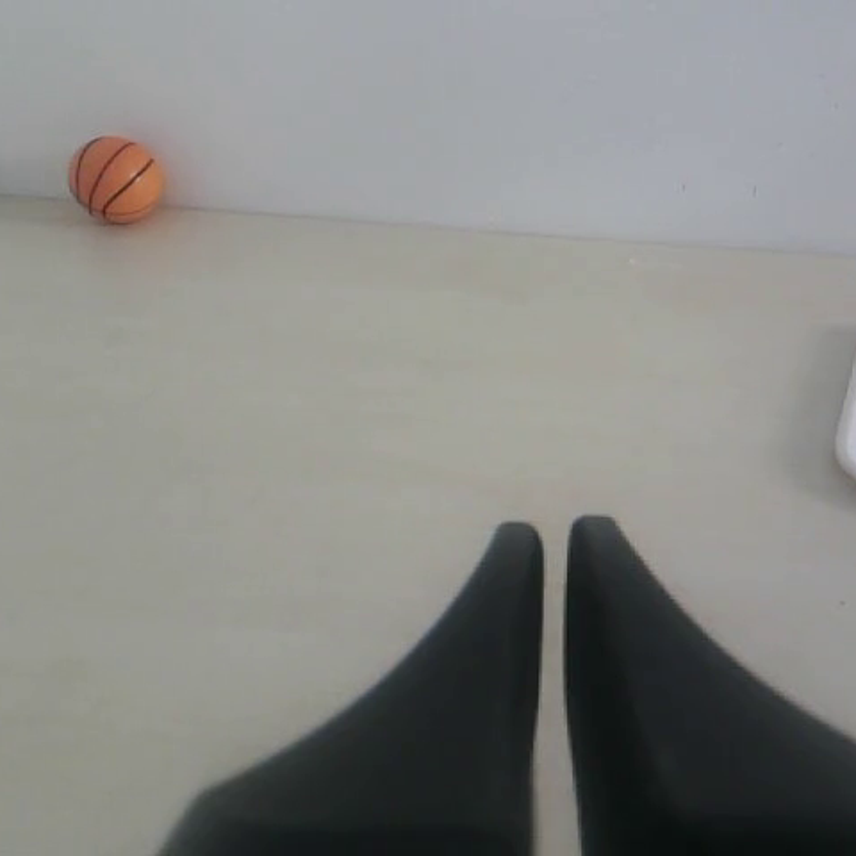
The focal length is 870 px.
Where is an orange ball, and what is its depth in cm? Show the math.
Position in the image: (118, 179)
Edges: (87, 210), (149, 148)
Size in the image = √((149 - 87)² + (210 - 148)²) = 88 px
Physical size ≈ 6.3 cm
Depth = focal length × physical size / size in the image = 870 × 6.3 / 88 = 62.3 cm
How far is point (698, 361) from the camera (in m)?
0.546
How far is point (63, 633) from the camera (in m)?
0.345
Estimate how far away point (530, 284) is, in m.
0.625
